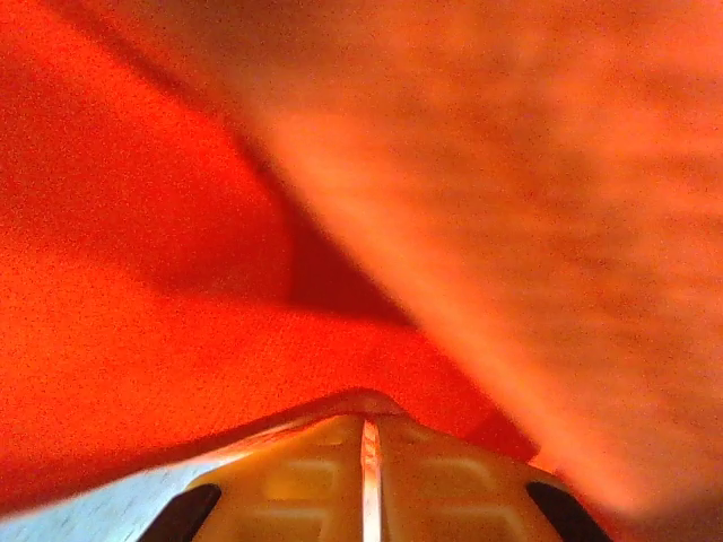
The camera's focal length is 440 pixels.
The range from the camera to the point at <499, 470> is 6.8 centimetres.
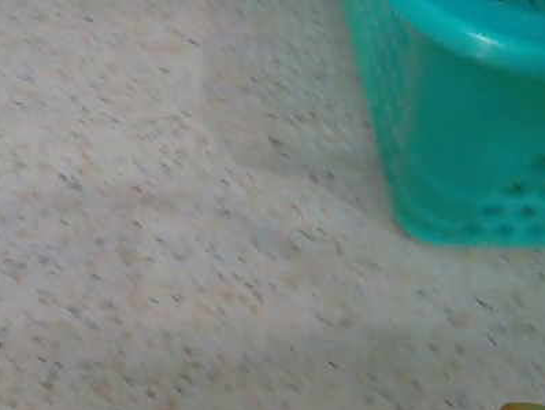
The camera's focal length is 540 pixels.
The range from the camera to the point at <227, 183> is 21.1 centimetres.
